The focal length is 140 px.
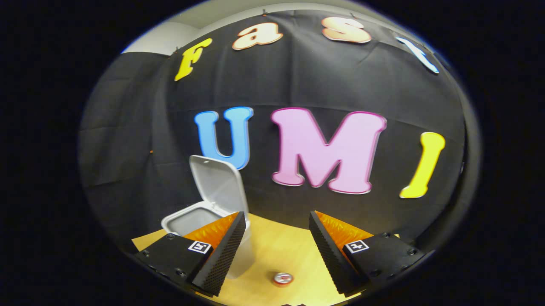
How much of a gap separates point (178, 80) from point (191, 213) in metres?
0.785

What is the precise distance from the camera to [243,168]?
57.1 centimetres

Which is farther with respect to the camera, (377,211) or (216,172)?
(377,211)

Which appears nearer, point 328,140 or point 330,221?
point 330,221

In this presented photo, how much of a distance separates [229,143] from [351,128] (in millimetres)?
464

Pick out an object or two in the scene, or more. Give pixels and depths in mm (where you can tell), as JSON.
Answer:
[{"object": "bin", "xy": [189, 219], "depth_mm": 341}, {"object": "can", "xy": [282, 278]}]

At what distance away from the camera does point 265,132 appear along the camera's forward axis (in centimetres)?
47.1

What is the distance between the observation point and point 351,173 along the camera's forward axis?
39.3cm

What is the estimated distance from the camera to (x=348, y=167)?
39.2cm

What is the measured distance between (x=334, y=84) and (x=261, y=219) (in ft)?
2.564

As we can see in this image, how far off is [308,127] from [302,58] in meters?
0.281

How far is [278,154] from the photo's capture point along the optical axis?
48.0 cm

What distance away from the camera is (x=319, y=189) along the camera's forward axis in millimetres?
465

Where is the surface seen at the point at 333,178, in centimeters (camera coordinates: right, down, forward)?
(20.3, 8.3, 42.7)

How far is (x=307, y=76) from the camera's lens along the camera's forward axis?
350 mm

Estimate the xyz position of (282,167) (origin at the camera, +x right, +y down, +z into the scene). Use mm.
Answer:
(31, 41, 488)

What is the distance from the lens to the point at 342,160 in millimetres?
392

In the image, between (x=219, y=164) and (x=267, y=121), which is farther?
(x=267, y=121)
